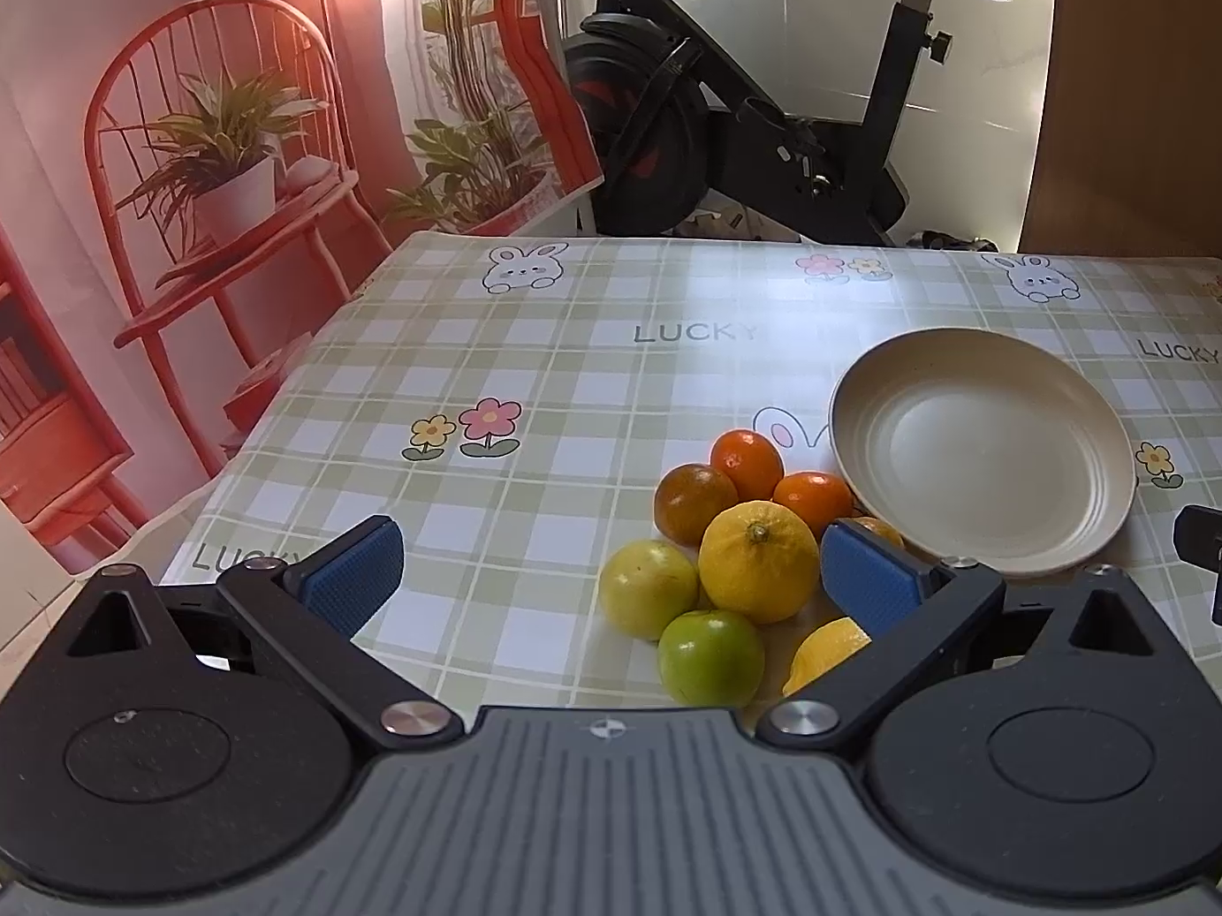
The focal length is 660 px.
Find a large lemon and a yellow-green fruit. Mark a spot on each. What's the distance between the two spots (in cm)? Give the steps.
Large lemon: at (756, 563), depth: about 25.4 cm
Yellow-green fruit: at (648, 582), depth: about 27.2 cm
Offset across the image: about 4.4 cm
Depth offset = 27.2 - 25.4 = 1.8 cm
Total distance = sqrt(offset across the image^2 + depth offset^2) = sqrt(4.4^2 + 1.8^2) = 4.8 cm
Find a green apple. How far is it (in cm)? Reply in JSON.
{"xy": [708, 654], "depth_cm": 24.2}
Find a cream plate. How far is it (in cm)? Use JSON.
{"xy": [967, 439], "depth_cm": 35.3}
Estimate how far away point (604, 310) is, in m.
0.503
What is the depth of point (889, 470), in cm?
34.4
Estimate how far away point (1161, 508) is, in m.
0.287
